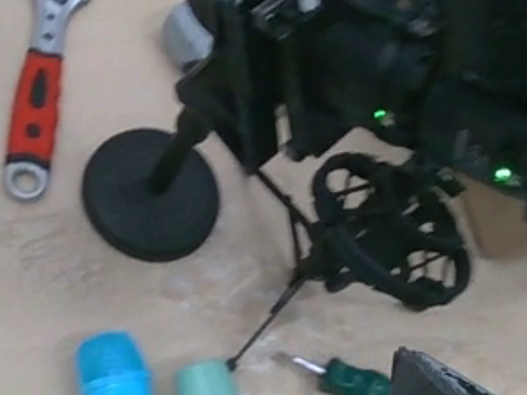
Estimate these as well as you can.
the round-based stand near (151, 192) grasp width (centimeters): 10.7
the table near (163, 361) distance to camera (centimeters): 56.2
